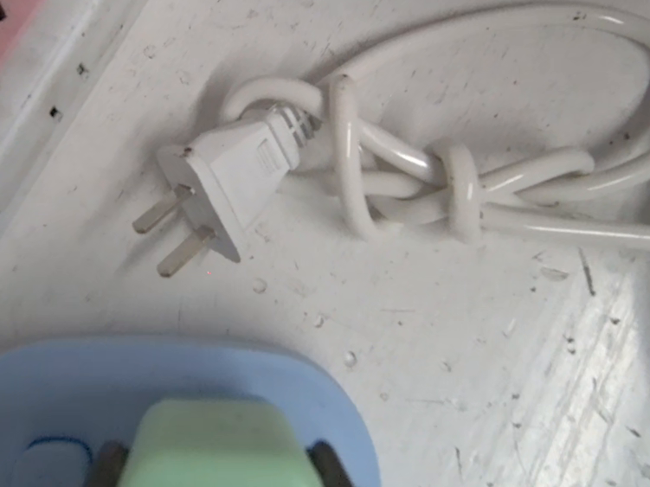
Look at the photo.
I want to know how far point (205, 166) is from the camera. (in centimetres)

About 13.2 centimetres from the camera.

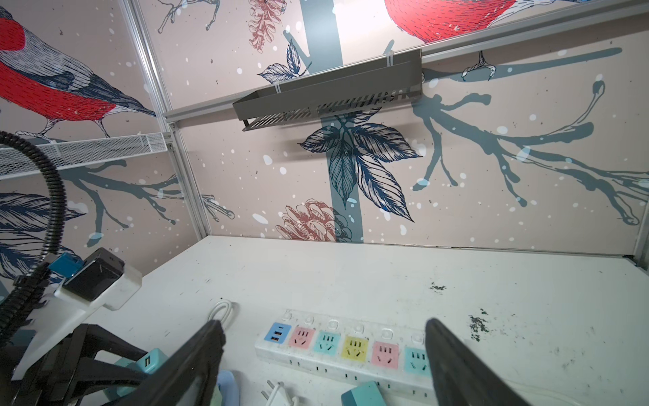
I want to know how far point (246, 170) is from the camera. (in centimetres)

About 77.0 centimetres from the camera.

